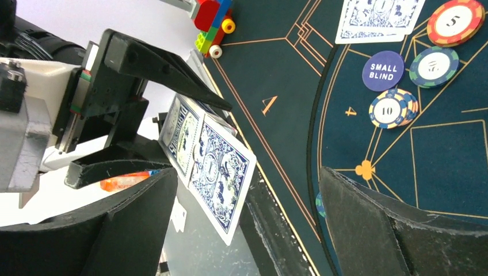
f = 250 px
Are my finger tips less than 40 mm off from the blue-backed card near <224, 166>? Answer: Yes
